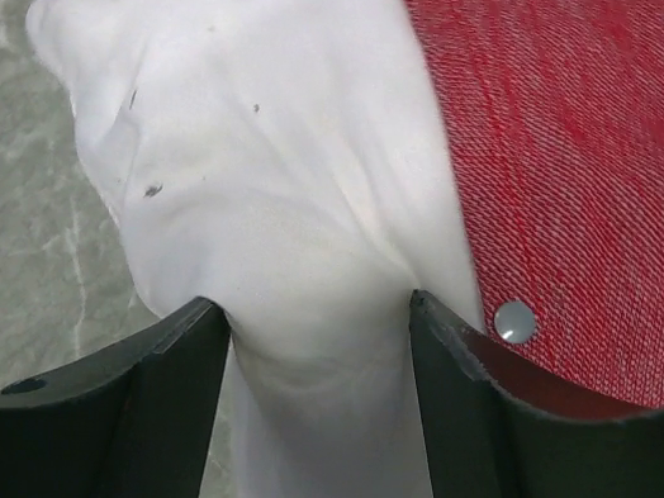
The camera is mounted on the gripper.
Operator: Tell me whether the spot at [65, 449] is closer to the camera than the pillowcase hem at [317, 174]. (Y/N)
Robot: Y
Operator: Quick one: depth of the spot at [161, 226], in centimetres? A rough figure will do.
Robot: 15
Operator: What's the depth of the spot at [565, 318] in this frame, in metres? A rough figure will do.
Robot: 0.14
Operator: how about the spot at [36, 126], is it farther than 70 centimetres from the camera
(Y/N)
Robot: N
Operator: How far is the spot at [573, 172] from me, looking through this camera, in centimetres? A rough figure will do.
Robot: 15
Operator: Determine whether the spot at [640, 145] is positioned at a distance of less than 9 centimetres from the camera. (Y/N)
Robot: N
